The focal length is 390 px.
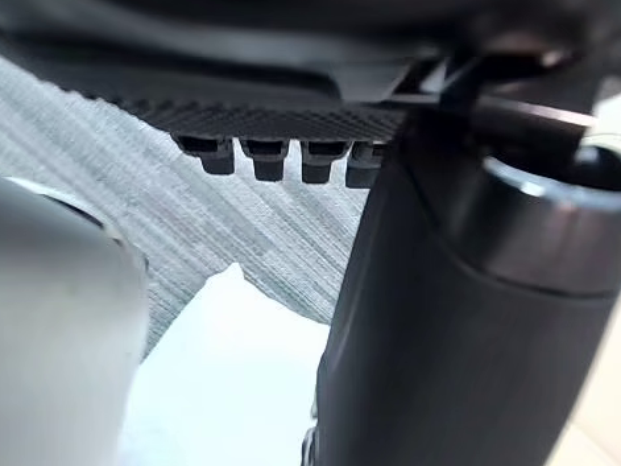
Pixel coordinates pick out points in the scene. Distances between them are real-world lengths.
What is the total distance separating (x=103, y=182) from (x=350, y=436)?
0.549m

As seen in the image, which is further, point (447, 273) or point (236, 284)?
point (236, 284)

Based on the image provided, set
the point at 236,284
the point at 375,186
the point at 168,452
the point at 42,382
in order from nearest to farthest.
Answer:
the point at 375,186 → the point at 42,382 → the point at 168,452 → the point at 236,284

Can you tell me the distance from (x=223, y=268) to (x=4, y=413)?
456 mm

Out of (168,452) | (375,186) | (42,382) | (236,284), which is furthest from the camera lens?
(236,284)

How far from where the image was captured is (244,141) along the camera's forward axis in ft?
0.357

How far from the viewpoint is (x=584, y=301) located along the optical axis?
0.047m

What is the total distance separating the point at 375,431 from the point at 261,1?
63mm

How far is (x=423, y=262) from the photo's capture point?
2.07 inches

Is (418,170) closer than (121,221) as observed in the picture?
Yes

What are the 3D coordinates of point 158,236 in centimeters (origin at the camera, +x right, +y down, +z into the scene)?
(-21.7, 0.6, 55.6)

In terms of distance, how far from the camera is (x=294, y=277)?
65.5 cm

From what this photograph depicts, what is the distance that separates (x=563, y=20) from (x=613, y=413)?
1.518ft

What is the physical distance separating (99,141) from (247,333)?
33.4 cm

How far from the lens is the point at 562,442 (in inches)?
13.75

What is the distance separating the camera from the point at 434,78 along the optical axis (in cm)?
5.1

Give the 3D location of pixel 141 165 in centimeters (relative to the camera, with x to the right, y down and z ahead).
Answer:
(-23.9, -9.5, 54.8)

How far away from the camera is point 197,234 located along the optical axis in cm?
58.2

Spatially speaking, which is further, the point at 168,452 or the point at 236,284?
the point at 236,284

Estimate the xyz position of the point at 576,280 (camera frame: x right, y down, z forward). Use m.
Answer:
(0.031, 0.006, 0.046)

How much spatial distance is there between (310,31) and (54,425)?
0.203 m

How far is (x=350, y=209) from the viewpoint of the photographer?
0.712 m

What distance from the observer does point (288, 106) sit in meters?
0.062
